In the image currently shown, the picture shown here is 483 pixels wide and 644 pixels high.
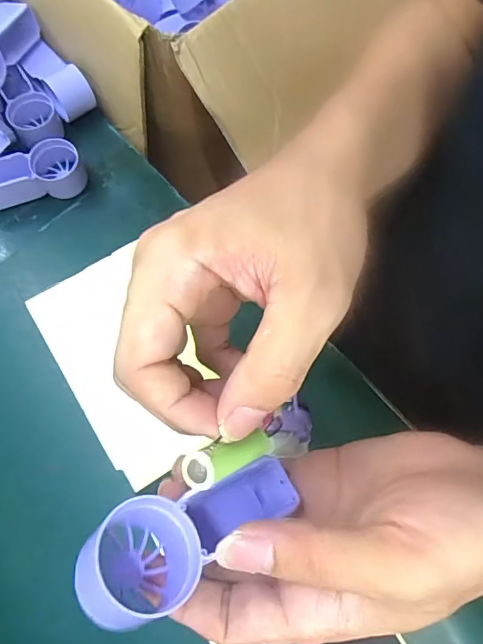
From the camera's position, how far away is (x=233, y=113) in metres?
0.349

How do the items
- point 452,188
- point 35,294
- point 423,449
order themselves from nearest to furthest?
point 423,449 < point 452,188 < point 35,294

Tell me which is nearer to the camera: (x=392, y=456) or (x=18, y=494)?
(x=392, y=456)

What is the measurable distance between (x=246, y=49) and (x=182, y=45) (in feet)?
0.155

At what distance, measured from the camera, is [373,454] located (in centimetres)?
22.2

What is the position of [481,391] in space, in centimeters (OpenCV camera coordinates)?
(16.9, 4.8, 32.7)

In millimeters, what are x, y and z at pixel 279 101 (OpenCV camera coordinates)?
(29, -170, 355)

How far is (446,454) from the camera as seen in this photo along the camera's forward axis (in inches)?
8.24

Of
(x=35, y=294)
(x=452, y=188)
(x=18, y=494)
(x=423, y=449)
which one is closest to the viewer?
(x=423, y=449)

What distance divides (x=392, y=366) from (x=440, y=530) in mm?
206

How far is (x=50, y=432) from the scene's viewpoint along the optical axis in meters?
0.346

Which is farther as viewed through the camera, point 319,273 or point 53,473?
point 53,473

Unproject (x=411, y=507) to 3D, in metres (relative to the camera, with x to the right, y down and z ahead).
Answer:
(0.061, 0.067, 0.168)

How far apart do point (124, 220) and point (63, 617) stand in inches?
11.63

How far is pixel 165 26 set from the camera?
0.461 meters

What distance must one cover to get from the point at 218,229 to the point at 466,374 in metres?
0.252

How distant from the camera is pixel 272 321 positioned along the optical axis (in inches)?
6.32

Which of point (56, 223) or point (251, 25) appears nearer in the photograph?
point (251, 25)

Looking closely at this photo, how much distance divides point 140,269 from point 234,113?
238 mm

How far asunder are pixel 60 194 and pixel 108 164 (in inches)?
2.02

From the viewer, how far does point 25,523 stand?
0.328 metres

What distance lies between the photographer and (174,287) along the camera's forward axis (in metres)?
0.157

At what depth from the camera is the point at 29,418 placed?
0.348m
